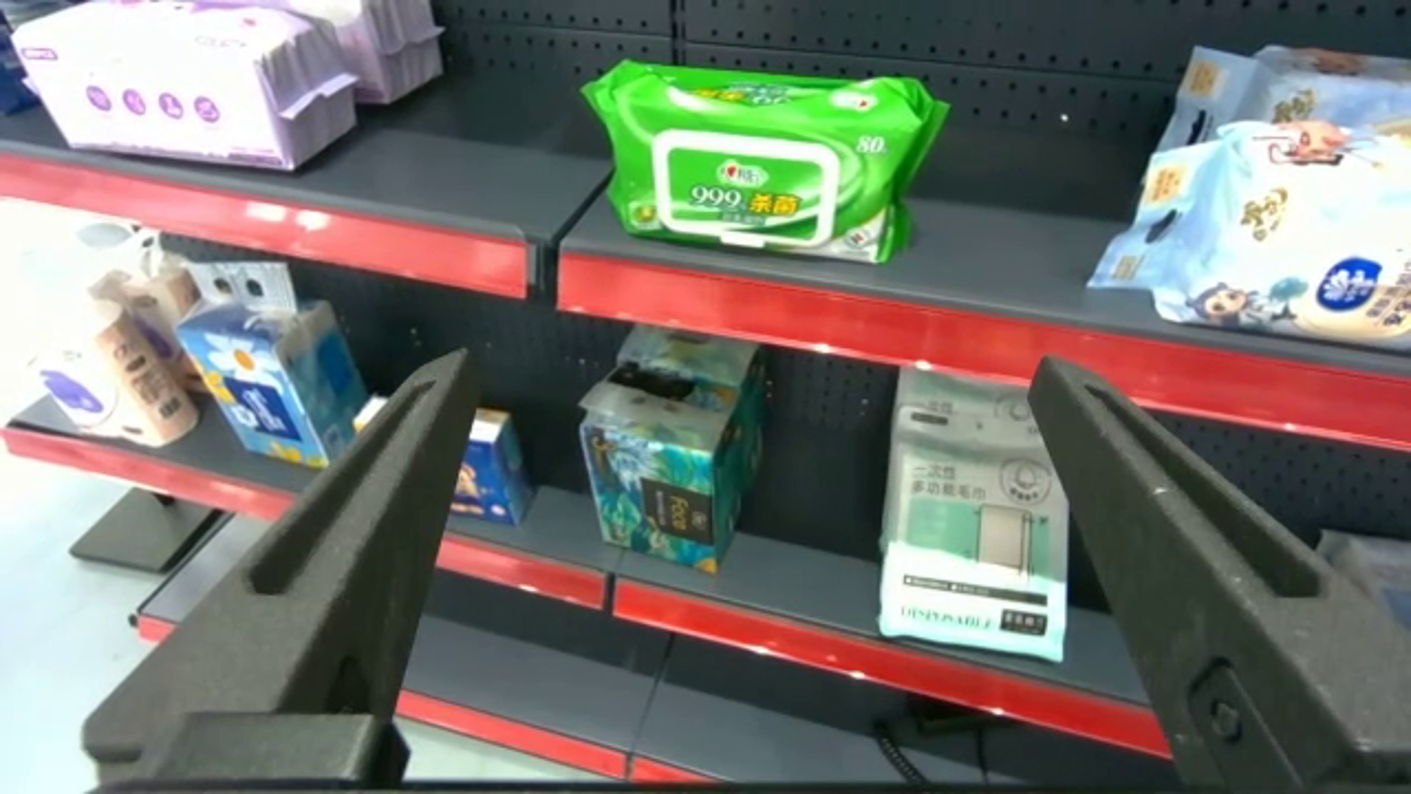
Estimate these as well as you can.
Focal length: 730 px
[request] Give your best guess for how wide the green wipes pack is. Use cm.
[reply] 10.8 centimeters.
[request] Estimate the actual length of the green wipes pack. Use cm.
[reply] 18.9 centimeters.
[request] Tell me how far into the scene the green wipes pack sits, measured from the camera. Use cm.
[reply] 43.2 centimeters.
